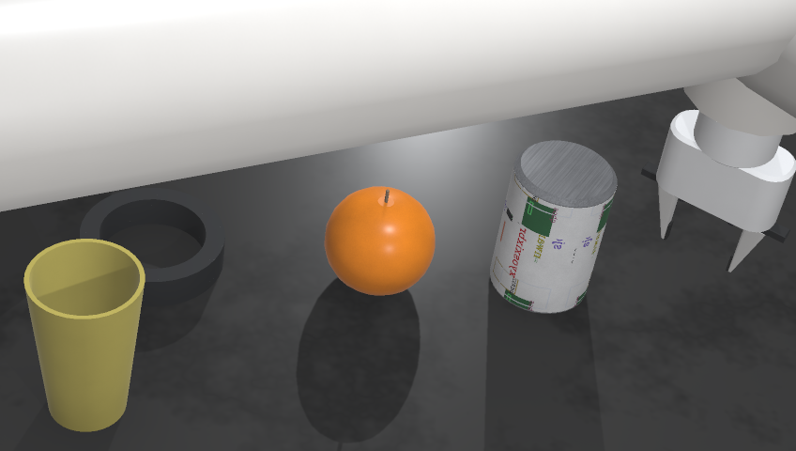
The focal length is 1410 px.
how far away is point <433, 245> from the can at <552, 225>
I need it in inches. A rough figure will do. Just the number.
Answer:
3
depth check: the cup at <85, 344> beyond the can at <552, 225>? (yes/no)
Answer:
No
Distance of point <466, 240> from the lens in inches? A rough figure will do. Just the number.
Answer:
43
